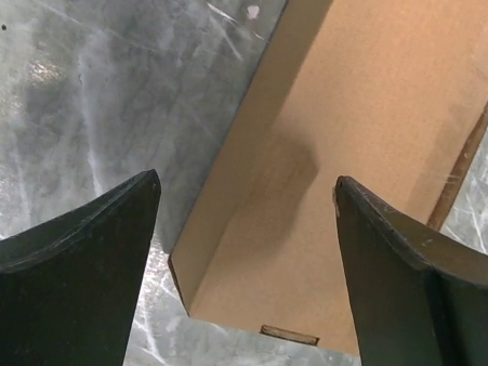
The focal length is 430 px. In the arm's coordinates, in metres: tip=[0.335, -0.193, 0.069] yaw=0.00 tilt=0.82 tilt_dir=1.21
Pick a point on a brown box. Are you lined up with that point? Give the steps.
Brown box: at (385, 66)
Where the gripper would land, going straight down: (233, 176)
Error right in the picture ≈ 0.060 m
Error up in the picture ≈ 0.042 m
Picture right, in the arm's axes = (cos(yaw), sin(yaw)) = (cos(0.00), sin(0.00)) = (1.000, 0.000)
Picture up, in the arm's axes = (-sin(yaw), cos(yaw)) = (0.000, 1.000)
Move = error right × picture right + error up × picture up = 0.060 × (1.000, 0.000) + 0.042 × (0.000, 1.000) = (0.060, 0.042) m
Goal = tip + move = (0.335, -0.193) + (0.060, 0.042) = (0.395, -0.151) m
Length of the move = √(0.060² + 0.042²) = 0.073 m
Lined up (within 0.02 m)? 0.073 ≥ 0.02, so no
